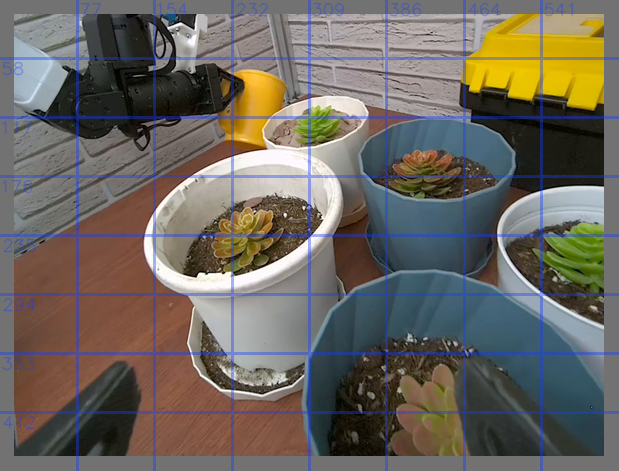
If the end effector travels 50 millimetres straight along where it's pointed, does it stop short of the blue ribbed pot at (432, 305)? Yes.
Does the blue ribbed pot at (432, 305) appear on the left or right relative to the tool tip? Right.
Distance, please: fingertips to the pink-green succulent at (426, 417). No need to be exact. 115 millimetres.
